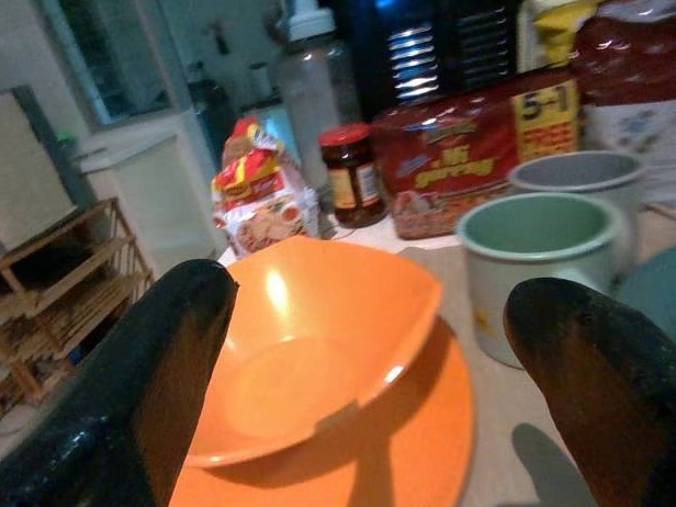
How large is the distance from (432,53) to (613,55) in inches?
9.40

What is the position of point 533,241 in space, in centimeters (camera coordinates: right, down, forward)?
(11.9, -0.7, 27.3)

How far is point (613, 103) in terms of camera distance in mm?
344

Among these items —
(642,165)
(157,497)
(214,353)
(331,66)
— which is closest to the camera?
(157,497)

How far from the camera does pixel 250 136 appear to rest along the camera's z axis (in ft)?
1.40

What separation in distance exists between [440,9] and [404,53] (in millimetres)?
62

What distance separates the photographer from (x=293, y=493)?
209mm

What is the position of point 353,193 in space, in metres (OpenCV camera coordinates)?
(0.017, -0.063, 0.473)

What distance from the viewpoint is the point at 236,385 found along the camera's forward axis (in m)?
0.28

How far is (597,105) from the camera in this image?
0.35 m

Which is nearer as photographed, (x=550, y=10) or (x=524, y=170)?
(x=524, y=170)

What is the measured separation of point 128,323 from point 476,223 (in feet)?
0.74

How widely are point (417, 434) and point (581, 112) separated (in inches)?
11.60

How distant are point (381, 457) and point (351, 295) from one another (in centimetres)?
10.9

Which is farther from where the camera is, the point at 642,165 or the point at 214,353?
the point at 642,165

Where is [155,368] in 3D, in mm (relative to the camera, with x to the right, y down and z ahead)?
(-27, 17, 65)

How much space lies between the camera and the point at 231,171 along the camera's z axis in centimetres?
42.0

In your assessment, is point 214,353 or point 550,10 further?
point 550,10

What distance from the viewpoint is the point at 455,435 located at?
0.696 ft

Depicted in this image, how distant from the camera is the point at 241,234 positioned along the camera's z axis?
432 mm

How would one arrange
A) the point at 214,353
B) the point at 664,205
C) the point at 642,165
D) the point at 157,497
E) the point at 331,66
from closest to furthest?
1. the point at 157,497
2. the point at 214,353
3. the point at 642,165
4. the point at 664,205
5. the point at 331,66

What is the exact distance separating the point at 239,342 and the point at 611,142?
1.062 ft

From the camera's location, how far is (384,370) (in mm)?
195
